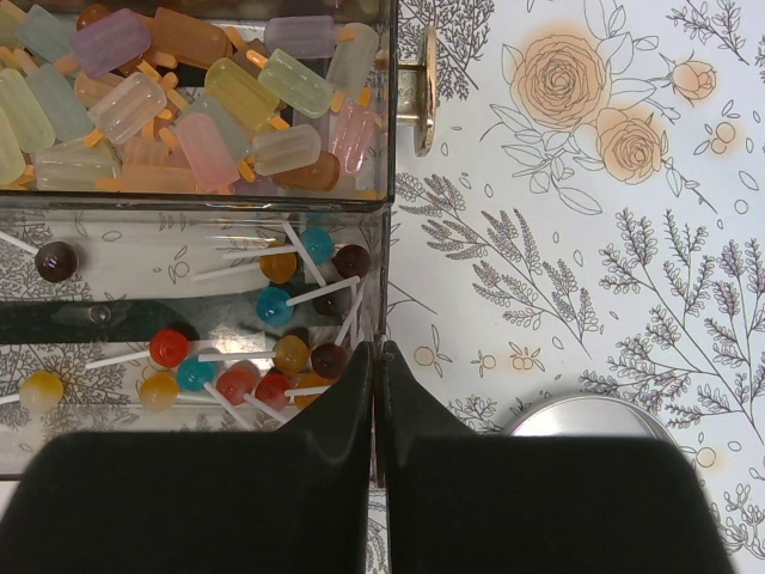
(1) Looking at this photo, what's the depth of the red lollipop near (169, 347)?
Solution: 18.3 cm
(2) What gripper opening do I need for the red lollipop near (169, 347)?
Solution: 1.4 cm
